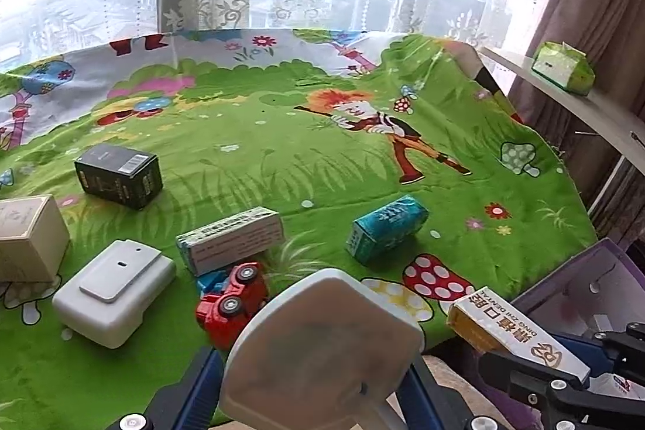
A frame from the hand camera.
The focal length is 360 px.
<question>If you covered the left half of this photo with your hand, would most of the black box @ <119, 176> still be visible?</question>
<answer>no</answer>
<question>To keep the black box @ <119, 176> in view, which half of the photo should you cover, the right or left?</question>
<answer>right</answer>
